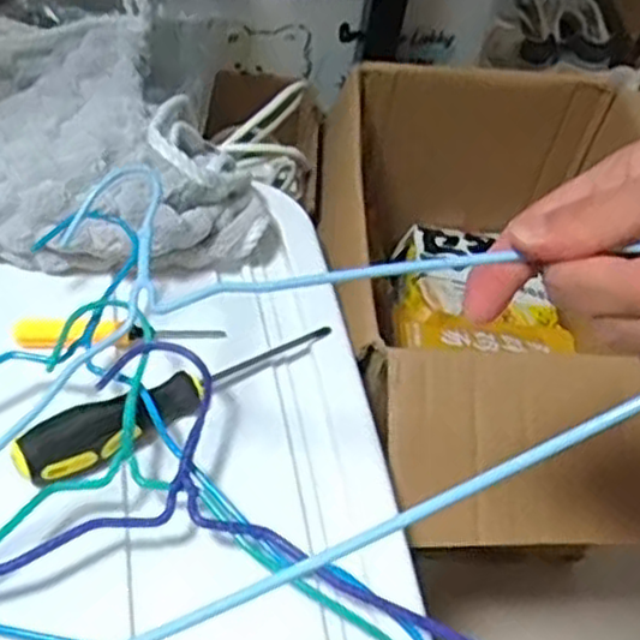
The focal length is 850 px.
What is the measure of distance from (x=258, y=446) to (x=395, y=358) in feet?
0.354

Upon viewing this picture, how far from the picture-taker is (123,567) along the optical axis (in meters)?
0.443

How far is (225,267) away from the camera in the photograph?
1.954 ft

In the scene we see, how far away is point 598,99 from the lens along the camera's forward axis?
30.87 inches

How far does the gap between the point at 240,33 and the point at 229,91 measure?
5.2cm

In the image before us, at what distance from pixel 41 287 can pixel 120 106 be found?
0.132 m

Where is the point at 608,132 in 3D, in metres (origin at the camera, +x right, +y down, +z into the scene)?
(0.263, -0.171, 0.786)

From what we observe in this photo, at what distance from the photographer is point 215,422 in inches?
19.50

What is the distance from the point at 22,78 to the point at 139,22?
0.094 m

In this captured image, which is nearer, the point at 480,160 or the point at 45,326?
the point at 45,326

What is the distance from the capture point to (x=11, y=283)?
55.8 cm

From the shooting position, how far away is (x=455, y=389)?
54.1 centimetres

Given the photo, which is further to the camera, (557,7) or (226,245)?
(557,7)

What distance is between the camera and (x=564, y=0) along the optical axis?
52.27 inches

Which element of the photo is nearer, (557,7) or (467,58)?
(467,58)

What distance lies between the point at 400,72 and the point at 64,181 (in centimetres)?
35.1

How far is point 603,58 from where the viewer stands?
1.316 m

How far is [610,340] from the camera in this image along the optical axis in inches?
11.41

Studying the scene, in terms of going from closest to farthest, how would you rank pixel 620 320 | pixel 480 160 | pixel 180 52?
pixel 620 320 → pixel 180 52 → pixel 480 160

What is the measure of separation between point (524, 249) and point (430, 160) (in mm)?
568

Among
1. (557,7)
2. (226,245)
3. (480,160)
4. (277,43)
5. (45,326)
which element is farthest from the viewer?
(557,7)

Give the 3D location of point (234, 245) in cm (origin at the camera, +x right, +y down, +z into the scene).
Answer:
(-5.7, -5.0, 56.8)

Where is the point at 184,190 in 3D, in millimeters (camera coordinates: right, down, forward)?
(-86, -82, 538)
